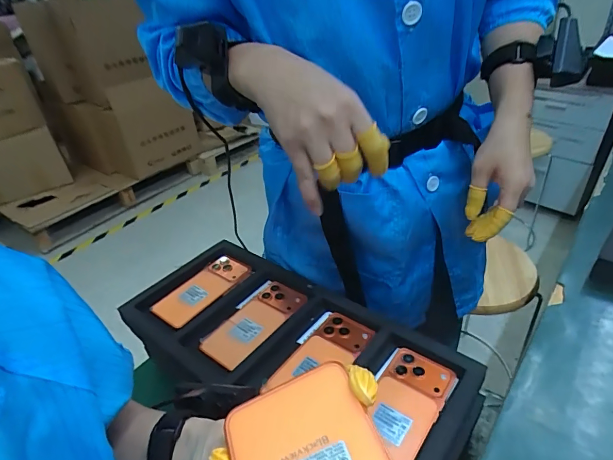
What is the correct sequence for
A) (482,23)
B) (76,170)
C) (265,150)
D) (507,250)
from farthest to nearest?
(76,170)
(507,250)
(265,150)
(482,23)

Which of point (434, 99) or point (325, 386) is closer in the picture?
point (325, 386)

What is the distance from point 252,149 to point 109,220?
0.820 metres

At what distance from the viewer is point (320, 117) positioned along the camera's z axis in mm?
307

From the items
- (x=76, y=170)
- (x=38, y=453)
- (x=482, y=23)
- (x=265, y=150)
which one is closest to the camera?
(x=38, y=453)

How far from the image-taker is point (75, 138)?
1881 millimetres

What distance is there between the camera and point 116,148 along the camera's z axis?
71.42 inches

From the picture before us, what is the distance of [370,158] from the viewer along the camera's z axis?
13.19 inches

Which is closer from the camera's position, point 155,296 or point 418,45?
point 418,45

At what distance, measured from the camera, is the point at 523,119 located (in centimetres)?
44.1

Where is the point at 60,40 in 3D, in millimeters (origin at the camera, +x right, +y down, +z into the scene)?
(-991, -763, 1570)

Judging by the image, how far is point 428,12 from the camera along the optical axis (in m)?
0.374

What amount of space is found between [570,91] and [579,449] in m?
1.399

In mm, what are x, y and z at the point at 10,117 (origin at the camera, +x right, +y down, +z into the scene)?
(-1244, -471, 1638)

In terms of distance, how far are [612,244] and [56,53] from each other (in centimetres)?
196.2

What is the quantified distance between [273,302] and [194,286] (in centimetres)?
13.6

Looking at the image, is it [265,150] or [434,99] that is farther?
[265,150]

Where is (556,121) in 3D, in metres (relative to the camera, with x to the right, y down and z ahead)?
(0.945, -0.410, 1.471)

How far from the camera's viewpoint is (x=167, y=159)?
77.67 inches

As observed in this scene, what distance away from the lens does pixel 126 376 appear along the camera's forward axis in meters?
0.284

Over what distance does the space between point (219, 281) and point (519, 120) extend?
49.0 centimetres

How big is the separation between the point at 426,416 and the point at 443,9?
1.428ft

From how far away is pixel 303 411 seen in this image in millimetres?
216
